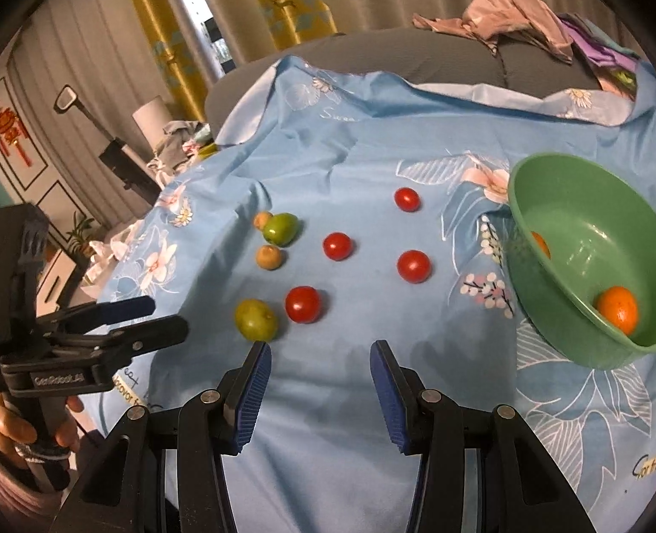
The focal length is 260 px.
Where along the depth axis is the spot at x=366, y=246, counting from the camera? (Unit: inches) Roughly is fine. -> It's roughly 10in from the lens.
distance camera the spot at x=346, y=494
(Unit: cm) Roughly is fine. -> Close to 12cm.
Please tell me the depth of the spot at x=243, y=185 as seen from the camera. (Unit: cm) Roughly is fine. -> Its depth is about 35cm.
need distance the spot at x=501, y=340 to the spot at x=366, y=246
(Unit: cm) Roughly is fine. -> My estimate is 16cm.
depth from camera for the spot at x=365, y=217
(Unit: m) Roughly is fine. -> 0.29m.
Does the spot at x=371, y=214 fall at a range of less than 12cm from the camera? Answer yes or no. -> No
